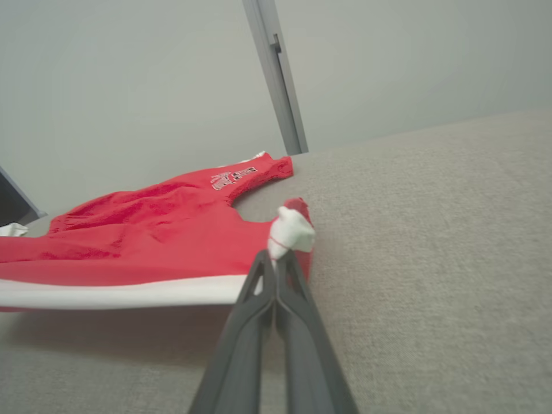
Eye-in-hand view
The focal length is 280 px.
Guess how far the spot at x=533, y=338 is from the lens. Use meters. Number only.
0.127
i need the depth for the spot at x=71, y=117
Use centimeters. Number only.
79.1
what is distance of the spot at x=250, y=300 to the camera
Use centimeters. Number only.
7.7
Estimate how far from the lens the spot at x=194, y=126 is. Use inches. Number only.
29.5
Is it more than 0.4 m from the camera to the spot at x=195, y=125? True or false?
True.
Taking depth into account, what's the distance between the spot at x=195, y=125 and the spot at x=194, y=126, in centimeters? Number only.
0.6
